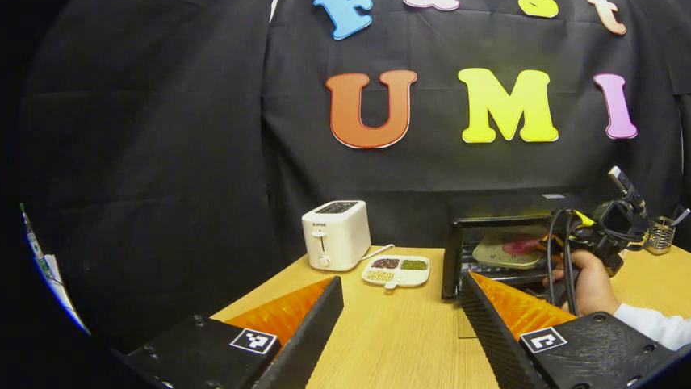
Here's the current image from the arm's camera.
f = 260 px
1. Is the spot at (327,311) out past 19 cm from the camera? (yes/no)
No.
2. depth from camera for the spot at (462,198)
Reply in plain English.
It's 75.0 cm away.
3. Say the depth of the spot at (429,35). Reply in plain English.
It's 70.0 cm away.
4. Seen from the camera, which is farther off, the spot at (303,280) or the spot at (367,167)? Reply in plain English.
Looks like the spot at (367,167).
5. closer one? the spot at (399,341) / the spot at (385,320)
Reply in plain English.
The spot at (399,341).
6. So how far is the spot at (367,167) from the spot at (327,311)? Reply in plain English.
Somewhere around 73.3 cm.
